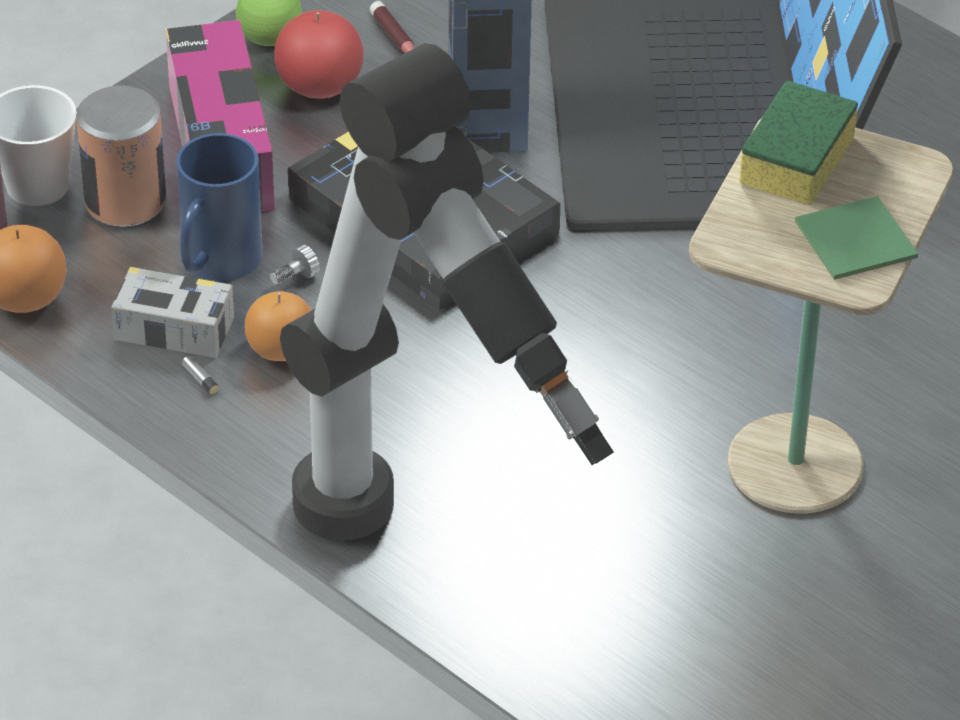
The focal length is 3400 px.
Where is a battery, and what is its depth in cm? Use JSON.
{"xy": [200, 375], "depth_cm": 290.8}
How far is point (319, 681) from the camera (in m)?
3.798
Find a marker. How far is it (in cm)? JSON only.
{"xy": [391, 27], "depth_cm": 324.6}
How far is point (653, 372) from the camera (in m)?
2.930
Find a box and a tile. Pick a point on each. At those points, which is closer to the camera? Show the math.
Box: pixel (173, 312), depth ≈ 292.0 cm
Tile: pixel (856, 237), depth ≈ 261.5 cm
Depths: 261.5 < 292.0
Closer: tile
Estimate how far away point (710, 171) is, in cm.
310.1
